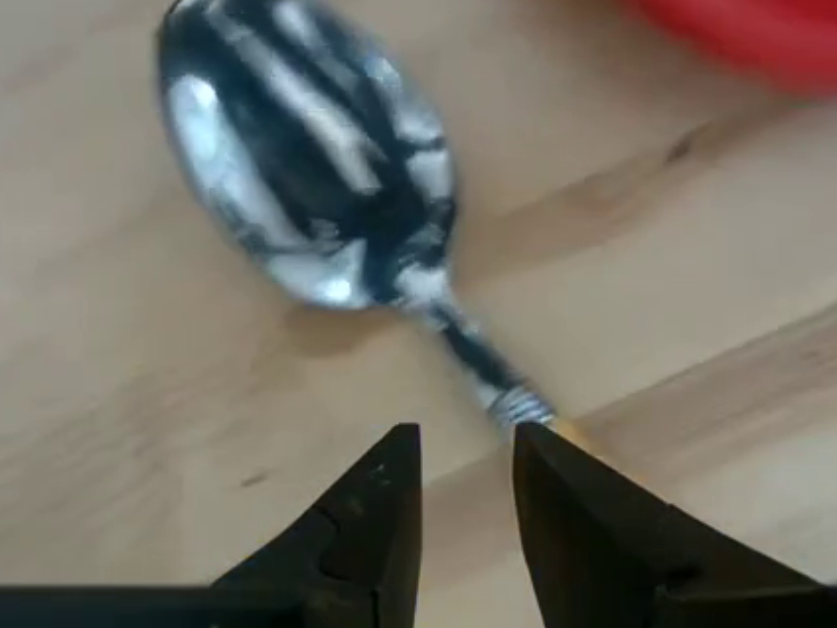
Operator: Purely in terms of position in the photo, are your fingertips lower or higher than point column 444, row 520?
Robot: In the photo, the fingertips appear higher than point column 444, row 520.
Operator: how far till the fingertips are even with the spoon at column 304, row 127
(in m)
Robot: About 0.029 m along the axis.
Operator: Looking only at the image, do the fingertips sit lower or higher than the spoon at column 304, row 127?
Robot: In the image, the fingertips appear lower than the spoon at column 304, row 127.
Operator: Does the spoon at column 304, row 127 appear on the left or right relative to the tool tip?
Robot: Left, as far as I can tell.
